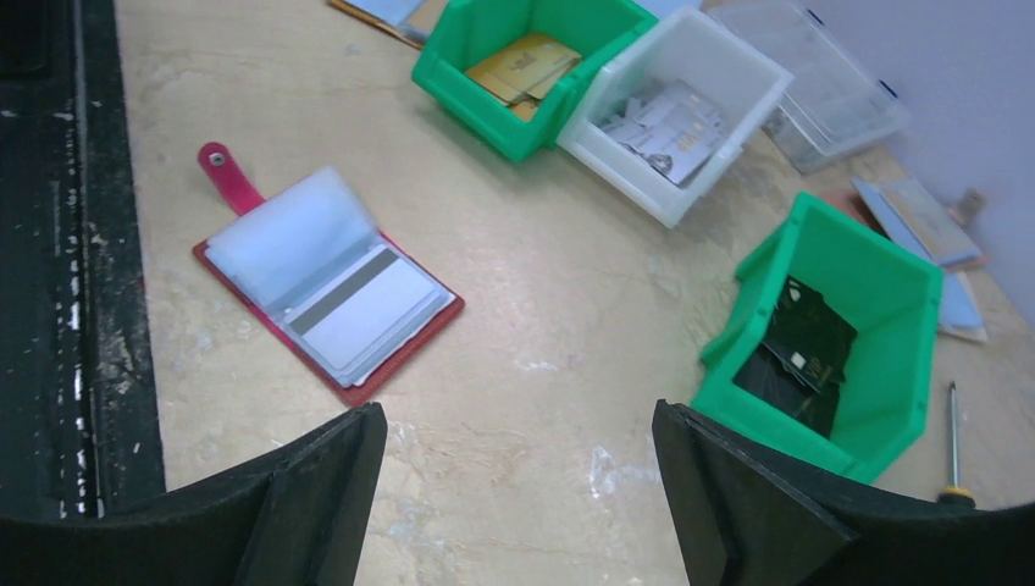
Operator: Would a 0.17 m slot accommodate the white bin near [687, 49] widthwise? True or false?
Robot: True
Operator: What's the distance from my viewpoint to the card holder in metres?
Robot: 0.355
